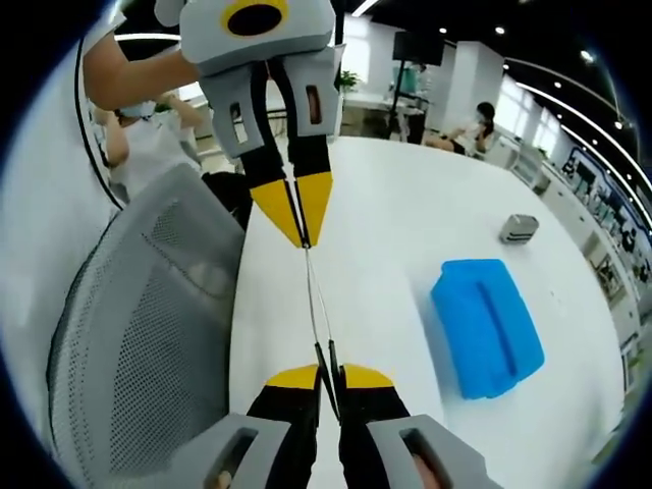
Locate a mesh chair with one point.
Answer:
[133,337]

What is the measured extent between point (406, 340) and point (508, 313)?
161 mm

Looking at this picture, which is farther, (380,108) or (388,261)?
(380,108)

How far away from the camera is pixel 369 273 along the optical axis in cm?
28.0

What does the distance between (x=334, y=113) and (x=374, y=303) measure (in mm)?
207

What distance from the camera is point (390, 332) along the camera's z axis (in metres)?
0.23

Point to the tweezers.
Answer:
[314,295]

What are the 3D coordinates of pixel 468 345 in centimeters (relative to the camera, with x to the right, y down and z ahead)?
(14.6, 8.8, 17.8)

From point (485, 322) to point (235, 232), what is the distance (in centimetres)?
38.8

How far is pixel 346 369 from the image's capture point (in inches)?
3.70

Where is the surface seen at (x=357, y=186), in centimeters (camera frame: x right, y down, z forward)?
(5.9, -15.2, 42.1)

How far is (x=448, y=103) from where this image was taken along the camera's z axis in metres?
2.86

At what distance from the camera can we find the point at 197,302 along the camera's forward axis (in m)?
0.23

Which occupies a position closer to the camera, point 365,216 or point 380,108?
point 365,216

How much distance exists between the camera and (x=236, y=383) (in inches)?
7.01

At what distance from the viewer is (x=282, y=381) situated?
8.0 centimetres

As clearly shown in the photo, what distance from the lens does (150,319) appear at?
0.16m

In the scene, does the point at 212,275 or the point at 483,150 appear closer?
the point at 212,275

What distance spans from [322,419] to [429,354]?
0.14 m
